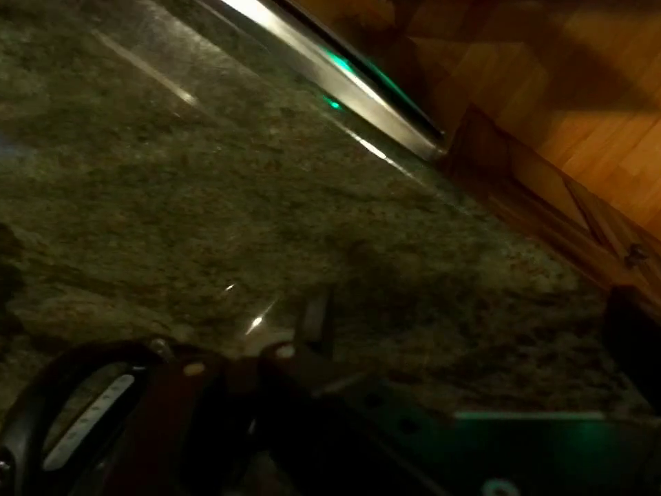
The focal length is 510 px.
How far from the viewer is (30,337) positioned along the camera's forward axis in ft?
1.97

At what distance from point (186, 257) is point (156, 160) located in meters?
0.10

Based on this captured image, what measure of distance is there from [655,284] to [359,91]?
19.28 inches

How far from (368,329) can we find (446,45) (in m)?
0.95

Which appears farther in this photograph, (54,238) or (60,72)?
(54,238)

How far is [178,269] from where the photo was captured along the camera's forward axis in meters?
0.51

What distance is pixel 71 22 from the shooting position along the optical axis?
44.7 centimetres

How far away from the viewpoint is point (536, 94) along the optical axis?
1.18m

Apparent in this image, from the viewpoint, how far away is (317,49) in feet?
1.46

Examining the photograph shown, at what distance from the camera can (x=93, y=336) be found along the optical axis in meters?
0.57

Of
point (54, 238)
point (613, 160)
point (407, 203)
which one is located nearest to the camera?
point (407, 203)

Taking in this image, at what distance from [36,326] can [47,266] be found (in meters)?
0.08

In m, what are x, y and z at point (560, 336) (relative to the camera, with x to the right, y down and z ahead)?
(0.196, 0.076, 0.417)

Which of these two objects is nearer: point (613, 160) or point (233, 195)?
point (233, 195)

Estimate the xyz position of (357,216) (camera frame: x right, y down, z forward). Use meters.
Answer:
(0.024, -0.027, 0.433)

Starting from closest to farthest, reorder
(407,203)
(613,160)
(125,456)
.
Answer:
(125,456), (407,203), (613,160)

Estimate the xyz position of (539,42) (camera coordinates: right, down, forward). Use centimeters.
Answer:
(48.4, -47.7, 113.9)

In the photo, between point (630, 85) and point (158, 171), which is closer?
point (158, 171)

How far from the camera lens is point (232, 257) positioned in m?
0.48

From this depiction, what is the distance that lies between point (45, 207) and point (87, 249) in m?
0.06

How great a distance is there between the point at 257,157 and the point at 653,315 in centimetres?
35.9

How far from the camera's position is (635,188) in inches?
46.70

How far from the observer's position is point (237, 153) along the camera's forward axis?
0.45 metres
